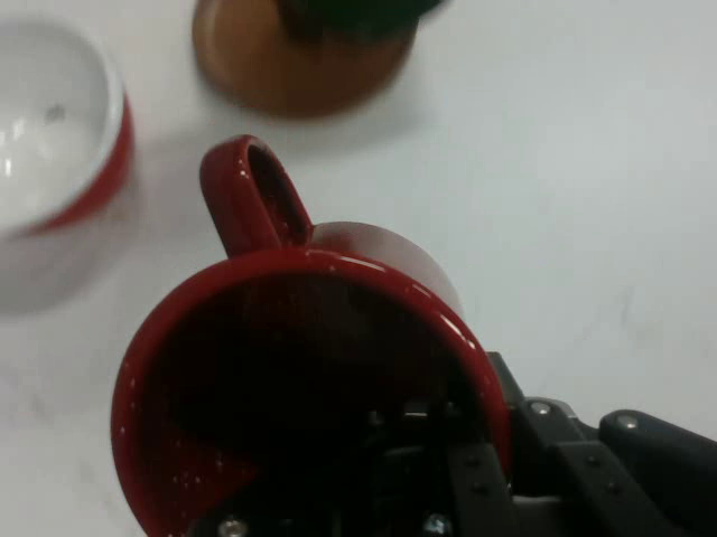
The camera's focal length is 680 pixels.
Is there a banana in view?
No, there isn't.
What's the range from the camera to point [267, 126]? Round it.
17 inches
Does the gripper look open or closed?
It looks partly closed, with its jaws at the rim of the mug.
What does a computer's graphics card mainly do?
It renders images for the display.
If I'm looking through this camera, how far away is the bowl at [56, 124]? Round it.
17 inches
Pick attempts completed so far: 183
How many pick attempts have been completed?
183 pick attempts
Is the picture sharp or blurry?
Somewhat blurry.
